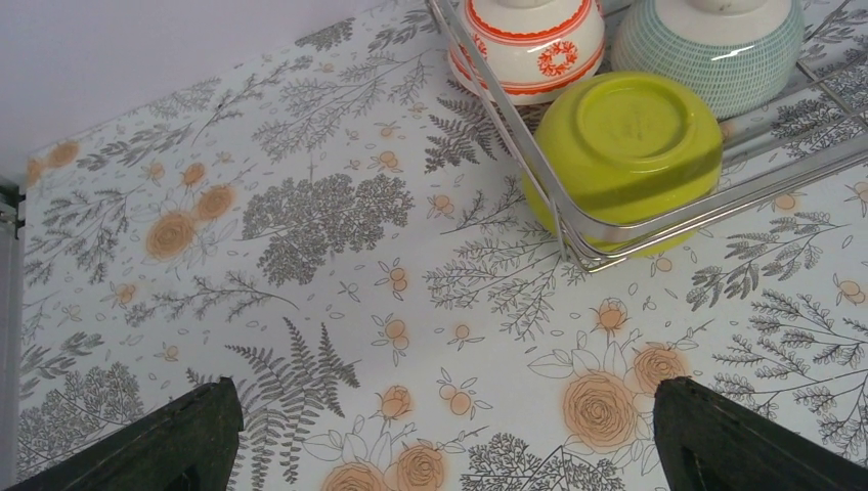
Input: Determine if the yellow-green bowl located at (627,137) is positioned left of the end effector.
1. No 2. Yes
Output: 1
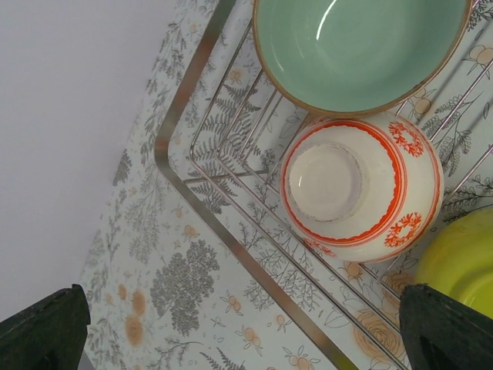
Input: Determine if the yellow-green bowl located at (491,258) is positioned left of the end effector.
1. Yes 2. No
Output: 2
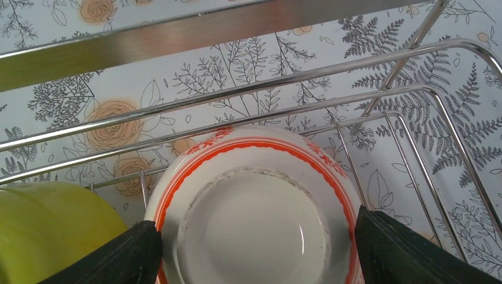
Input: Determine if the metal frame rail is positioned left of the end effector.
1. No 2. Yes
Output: 1
